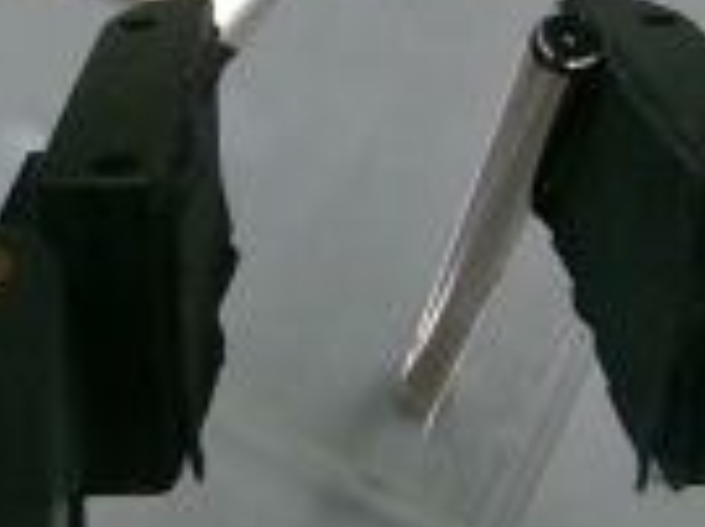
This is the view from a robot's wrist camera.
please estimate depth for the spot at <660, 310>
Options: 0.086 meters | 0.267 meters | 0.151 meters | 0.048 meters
0.086 meters
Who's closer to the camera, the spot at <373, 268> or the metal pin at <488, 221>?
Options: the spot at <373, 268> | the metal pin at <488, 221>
the metal pin at <488, 221>
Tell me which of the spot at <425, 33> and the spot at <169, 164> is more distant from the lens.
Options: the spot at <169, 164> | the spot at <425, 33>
the spot at <425, 33>
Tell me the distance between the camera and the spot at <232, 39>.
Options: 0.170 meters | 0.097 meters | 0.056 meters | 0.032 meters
0.170 meters
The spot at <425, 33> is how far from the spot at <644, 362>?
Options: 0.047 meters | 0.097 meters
0.097 meters
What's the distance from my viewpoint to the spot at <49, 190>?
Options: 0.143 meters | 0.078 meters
0.078 meters
